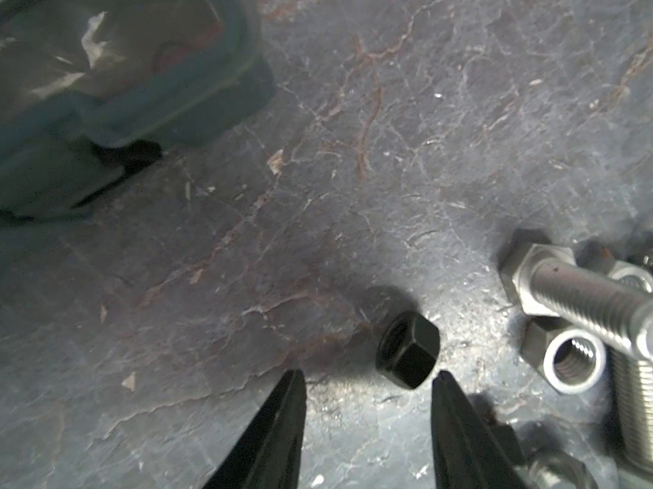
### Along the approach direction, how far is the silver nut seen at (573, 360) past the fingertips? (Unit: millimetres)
Approx. 20 mm.

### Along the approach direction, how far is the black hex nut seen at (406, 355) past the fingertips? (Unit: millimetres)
Approx. 11 mm.

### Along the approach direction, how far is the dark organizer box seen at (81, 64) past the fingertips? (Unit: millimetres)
Approx. 47 mm.

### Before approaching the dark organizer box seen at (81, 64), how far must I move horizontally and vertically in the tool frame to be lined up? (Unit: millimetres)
88 mm to the left, 83 mm up.

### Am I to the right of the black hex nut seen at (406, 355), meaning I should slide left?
No.

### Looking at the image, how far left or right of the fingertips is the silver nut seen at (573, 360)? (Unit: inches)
3.2 in to the right.

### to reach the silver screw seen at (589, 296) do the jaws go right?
Yes.

